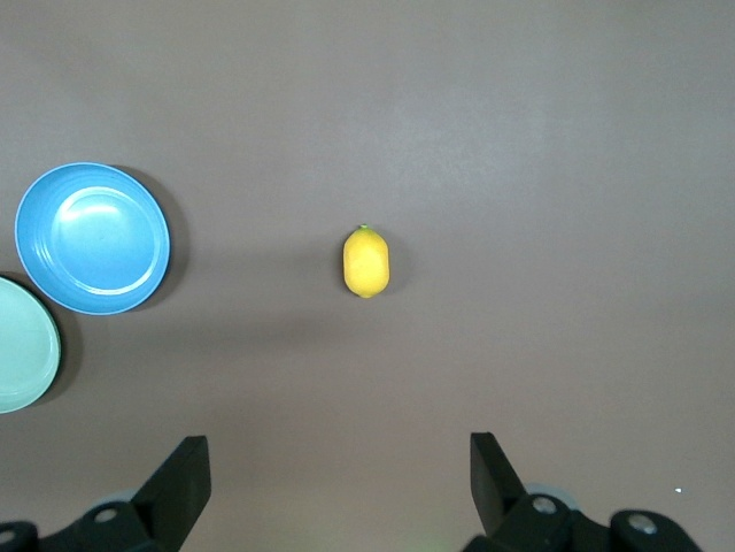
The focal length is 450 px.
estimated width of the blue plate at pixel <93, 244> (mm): 197
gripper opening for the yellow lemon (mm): 55
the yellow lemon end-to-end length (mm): 92
